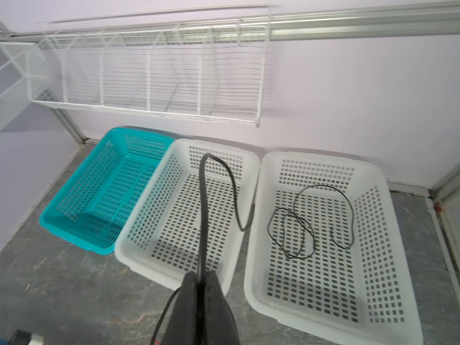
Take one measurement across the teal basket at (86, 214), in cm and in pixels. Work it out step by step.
Real size ≈ 35.6 cm
Edge pixels: (71, 242), (133, 129)
Apparent size = √((133 − 71)² + (242 − 129)²) = 129 px
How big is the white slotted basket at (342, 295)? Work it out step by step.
Real size ≈ 35.5 cm
Edge pixels: (328, 339), (356, 160)
Apparent size = √((356 − 328)² + (339 − 160)²) = 181 px
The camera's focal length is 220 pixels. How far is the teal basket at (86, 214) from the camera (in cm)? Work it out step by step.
Distance = focal length × real size ÷ apparent size = 220 × 35.6 ÷ 129 = 60.7 cm
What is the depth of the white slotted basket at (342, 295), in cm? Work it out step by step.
Distance = focal length × real size ÷ apparent size = 220 × 35.5 ÷ 181 = 43.1 cm
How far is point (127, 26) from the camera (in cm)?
49.6
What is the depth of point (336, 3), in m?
0.359
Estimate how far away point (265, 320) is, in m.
0.449
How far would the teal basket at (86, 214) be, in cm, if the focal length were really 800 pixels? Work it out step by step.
Distance = focal length × real size ÷ apparent size = 800 × 35.6 ÷ 129 = 220.8 cm
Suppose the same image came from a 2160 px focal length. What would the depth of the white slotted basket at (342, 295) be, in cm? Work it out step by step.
Distance = focal length × real size ÷ apparent size = 2160 × 35.5 ÷ 181 = 423.6 cm
